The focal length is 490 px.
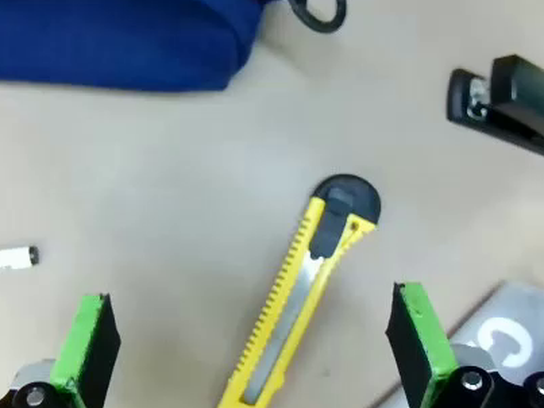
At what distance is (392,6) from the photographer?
272 millimetres

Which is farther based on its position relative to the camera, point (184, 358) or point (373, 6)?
point (373, 6)

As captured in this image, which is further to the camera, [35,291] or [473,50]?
[473,50]

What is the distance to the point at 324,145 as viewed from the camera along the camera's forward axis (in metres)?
0.259

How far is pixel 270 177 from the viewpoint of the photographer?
0.828 feet

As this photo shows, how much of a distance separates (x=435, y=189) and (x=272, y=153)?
0.098 meters

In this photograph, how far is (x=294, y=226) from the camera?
0.835 ft

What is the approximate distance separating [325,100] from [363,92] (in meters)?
0.023

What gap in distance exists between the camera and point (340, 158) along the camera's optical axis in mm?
261

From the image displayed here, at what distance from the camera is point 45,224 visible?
227 mm

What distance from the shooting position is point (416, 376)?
114 mm

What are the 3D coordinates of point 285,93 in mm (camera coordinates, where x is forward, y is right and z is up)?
(256, 8, 58)

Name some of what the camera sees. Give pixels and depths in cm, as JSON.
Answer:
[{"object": "knife", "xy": [303, 303], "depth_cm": 24.9}]

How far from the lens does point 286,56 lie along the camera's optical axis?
0.257m

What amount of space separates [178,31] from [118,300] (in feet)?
0.436

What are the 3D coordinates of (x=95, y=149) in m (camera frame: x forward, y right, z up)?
(0.234, -0.088, 0.027)

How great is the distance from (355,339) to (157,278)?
111 mm

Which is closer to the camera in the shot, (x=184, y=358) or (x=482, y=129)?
(x=184, y=358)
